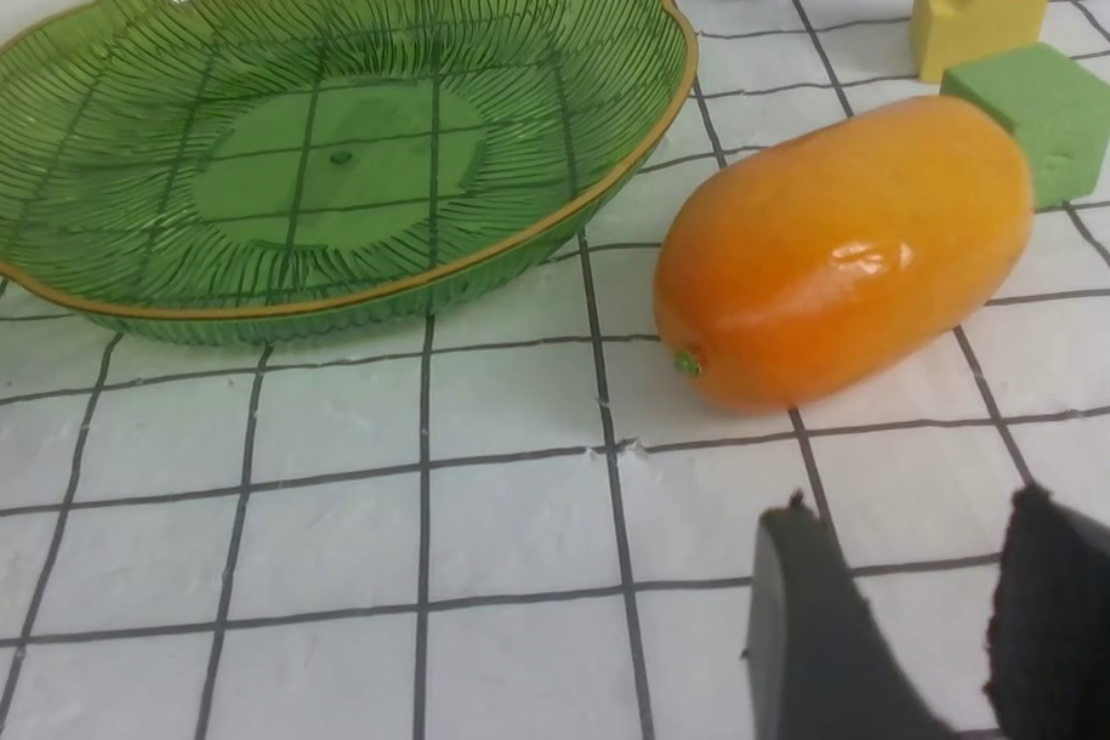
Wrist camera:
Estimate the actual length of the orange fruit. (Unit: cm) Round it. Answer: roughly 10 cm
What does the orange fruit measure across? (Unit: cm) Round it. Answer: roughly 6 cm
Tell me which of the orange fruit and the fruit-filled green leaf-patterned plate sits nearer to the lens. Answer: the orange fruit
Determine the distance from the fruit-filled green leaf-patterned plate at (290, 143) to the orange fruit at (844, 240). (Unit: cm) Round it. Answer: roughly 22 cm
